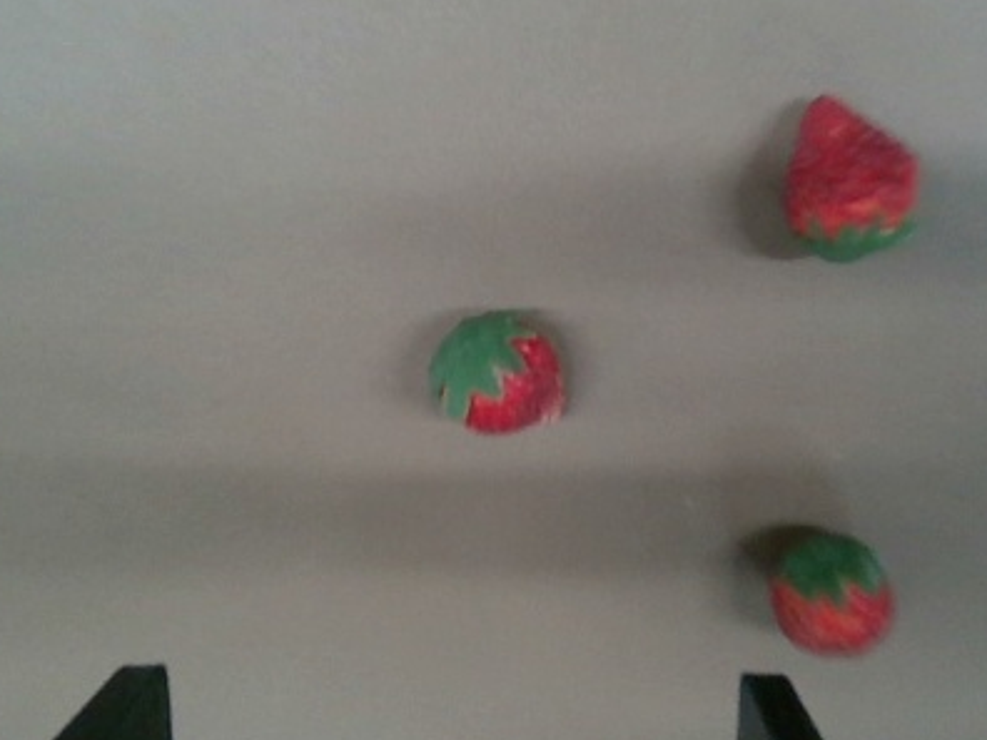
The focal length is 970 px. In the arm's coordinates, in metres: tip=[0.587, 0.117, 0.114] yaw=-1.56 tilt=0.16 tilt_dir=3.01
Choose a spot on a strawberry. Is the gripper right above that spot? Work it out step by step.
Strawberry: pixel (497, 367)
Going straight down, the gripper lands at: (493, 445)
Error right in the image ≈ 0.002 m
Error up in the image ≈ 0.031 m
Image right, in the arm's axes = (cos(yaw), sin(yaw)) = (cos(-1.56), sin(-1.56)) = (0.011, -1.000)
Image up, in the arm's axes = (-sin(yaw), cos(yaw)) = (1.000, 0.011)
Move = error right * image right + error up * image up = 0.002 * (0.011, -1.000) + 0.031 * (1.000, 0.011) = (0.031, -0.002) m
New position = tip + move = (0.587, 0.117) + (0.031, -0.002) = (0.618, 0.115) m
Distance to move = sqrt(0.031^2 + (-0.002)^2) = 0.031 m
Lined up (within 0.02 m)? 0.031 >= 0.02, so no
